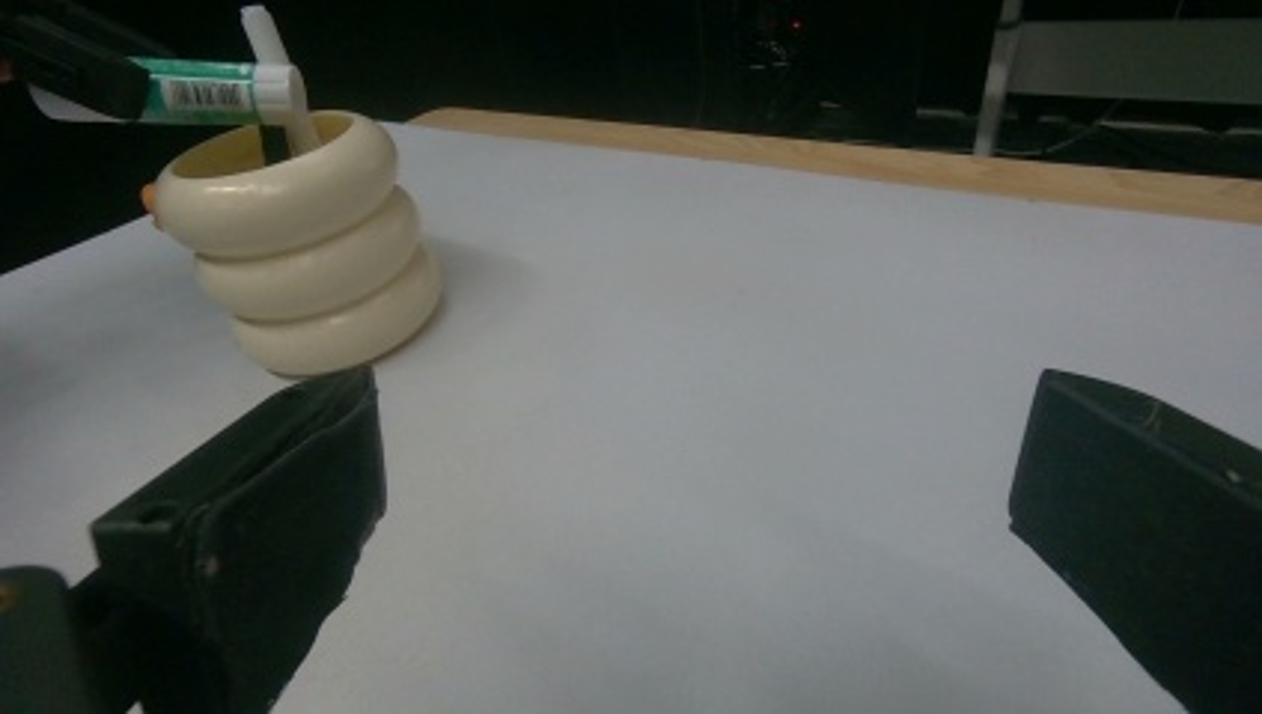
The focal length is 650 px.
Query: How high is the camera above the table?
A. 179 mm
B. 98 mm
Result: A
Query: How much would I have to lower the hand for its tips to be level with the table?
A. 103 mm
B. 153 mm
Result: A
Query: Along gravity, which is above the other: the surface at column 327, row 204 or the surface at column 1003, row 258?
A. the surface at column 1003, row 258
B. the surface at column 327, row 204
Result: B
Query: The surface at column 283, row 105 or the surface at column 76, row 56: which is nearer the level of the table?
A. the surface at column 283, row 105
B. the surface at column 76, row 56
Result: A
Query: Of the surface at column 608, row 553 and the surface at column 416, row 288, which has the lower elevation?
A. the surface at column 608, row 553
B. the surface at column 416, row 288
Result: A
